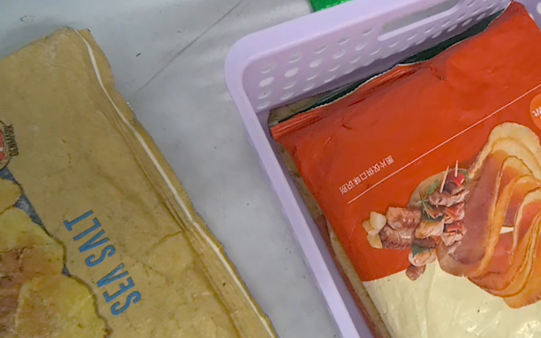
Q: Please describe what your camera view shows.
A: A tan bag labelled sea salt lies on a pale grey surface beside a light purple plastic basket holding a red-orange and cream bag with pictures of meat on it.
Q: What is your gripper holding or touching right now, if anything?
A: Nothing that can be seen.
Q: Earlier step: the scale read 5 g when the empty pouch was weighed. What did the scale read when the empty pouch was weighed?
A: The scale read 5 g.
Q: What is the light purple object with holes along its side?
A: It is a plastic basket.
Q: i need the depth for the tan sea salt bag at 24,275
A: 234 mm
